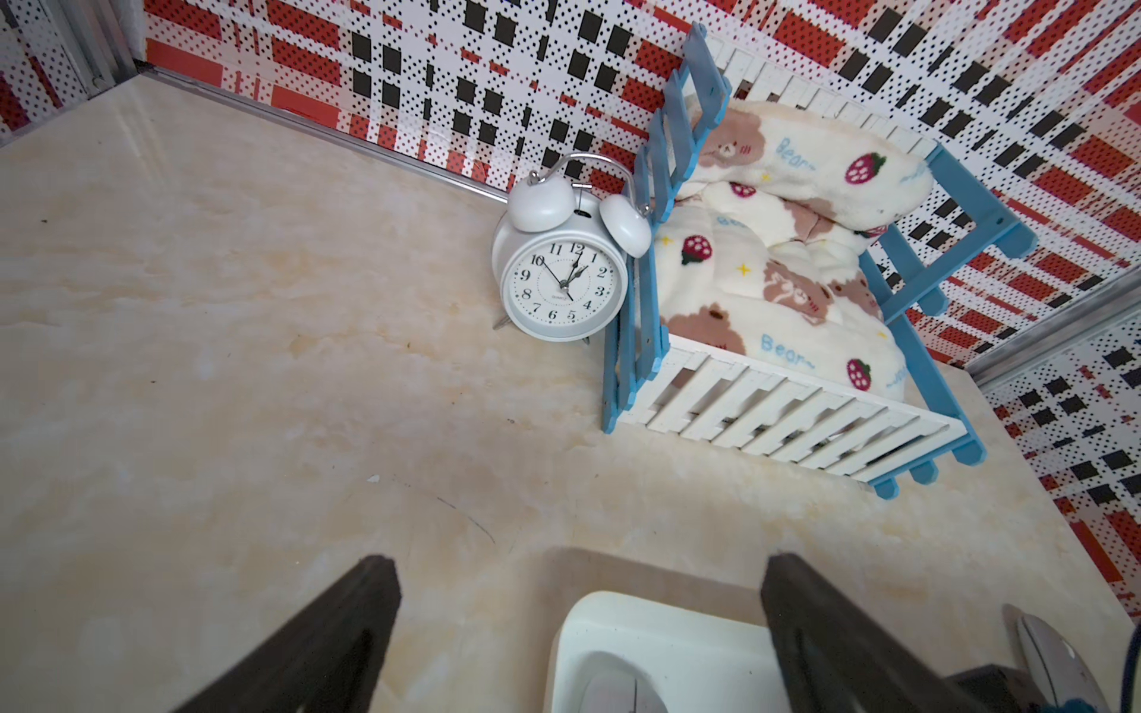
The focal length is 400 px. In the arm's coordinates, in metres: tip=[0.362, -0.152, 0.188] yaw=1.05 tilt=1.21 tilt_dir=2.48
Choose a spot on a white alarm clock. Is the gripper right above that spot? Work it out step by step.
White alarm clock: at (564, 236)
Going straight down, the gripper lands at: (461, 660)
Offset right in the picture ~ 0.014 m
Offset up in the picture ~ 0.219 m
Picture right, in the arm's axes = (cos(yaw), sin(yaw)) = (cos(1.05), sin(1.05)) = (0.498, 0.867)
Picture up, in the arm's axes = (-sin(yaw), cos(yaw)) = (-0.867, 0.498)
Move = offset right * picture right + offset up * picture up = 0.014 * (0.498, 0.867) + 0.219 * (-0.867, 0.498) = (-0.183, 0.121) m
Target = tip + move = (0.362, -0.152) + (-0.183, 0.121) = (0.179, -0.031) m
Distance to move = sqrt((-0.183)**2 + 0.121**2) = 0.219 m
Lined up (within 0.02 m)? 0.219 >= 0.02, so no
